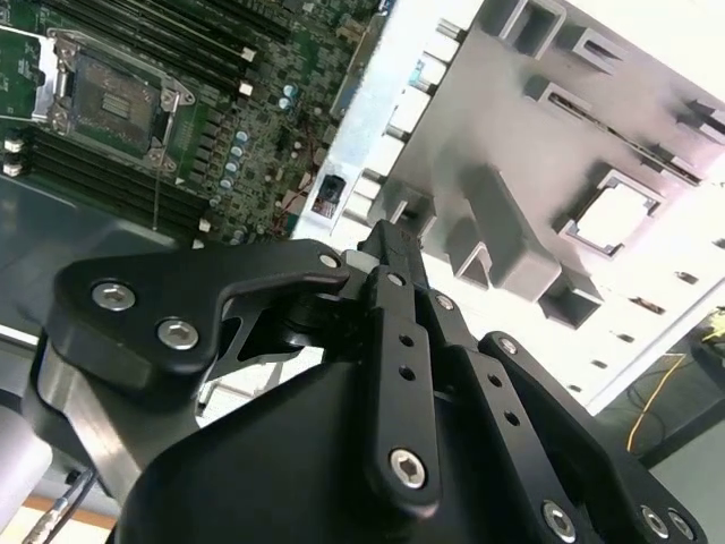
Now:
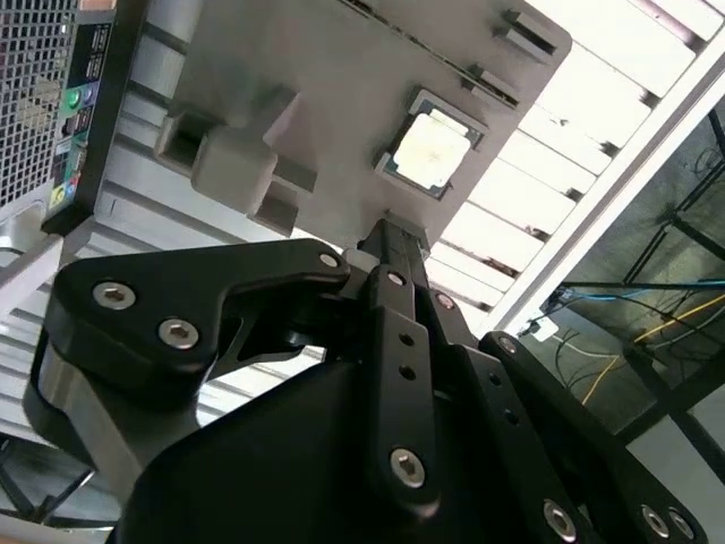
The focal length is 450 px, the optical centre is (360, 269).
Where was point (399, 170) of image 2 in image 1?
[579, 233]
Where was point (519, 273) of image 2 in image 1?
[665, 311]
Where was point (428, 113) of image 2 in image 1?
[614, 188]
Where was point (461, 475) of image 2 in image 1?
on the gripper
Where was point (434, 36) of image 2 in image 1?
[624, 124]
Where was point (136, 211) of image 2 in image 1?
hidden
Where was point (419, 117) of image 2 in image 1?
[606, 191]
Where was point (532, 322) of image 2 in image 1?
hidden
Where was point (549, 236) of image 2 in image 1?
[697, 279]
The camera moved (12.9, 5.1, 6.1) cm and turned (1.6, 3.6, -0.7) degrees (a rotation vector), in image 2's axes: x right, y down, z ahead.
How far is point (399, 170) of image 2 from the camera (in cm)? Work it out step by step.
Same point in image 1: (579, 233)
Lens distortion: small
With the camera's turn undone = (579, 233) rotated by (-1.6, -3.6, 0.7) degrees = (545, 249)
Shift in x = 545 - 399 = 146 px
Pixels from centre = 545 - 360 = 185 px
Depth = (focal length · move right - pixels from centre · move ahead) / shift = (450 · 12.9 - 185 · 6.1) / 146 = (5805 - 1128.5) / 146 = 4676.5 / 146 = 32.0 cm
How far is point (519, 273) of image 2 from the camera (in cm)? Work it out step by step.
Same point in image 1: (665, 311)
Lens distortion: small
With the camera's turn undone = (665, 311) rotated by (-1.6, -3.6, 0.7) degrees = (626, 325)
Shift in x = 626 - 519 = 107 px
Pixels from centre = 626 - 360 = 266 px
Depth = (focal length · move right - pixels from centre · move ahead) / shift = (450 · 12.9 - 266 · 6.1) / 107 = (5805 - 1622.6) / 107 = 4182.4 / 107 = 39.1 cm
